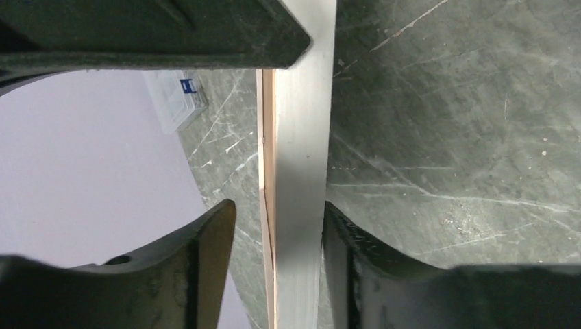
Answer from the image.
The picture puts the surface at (303, 229) at a depth of 12 cm.
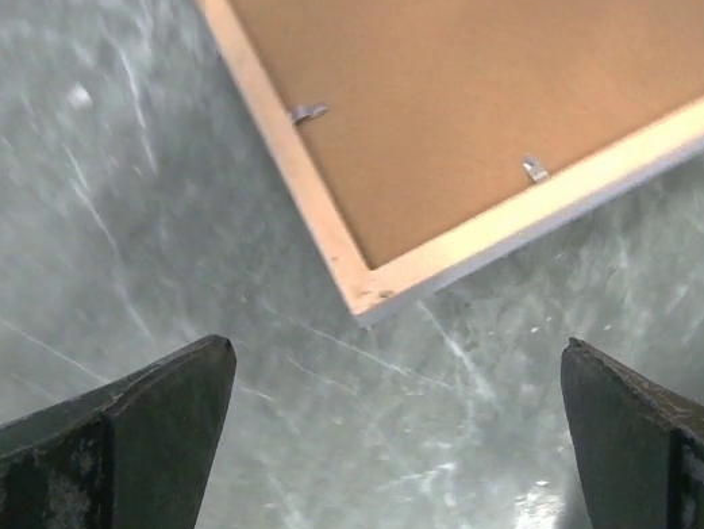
The picture puts the surface at (514, 524) at a depth of 33 cm.
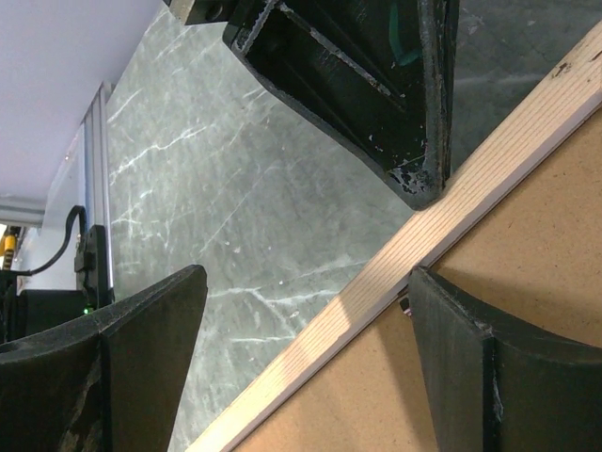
The picture puts the surface at (376, 257) at a depth of 16 cm.
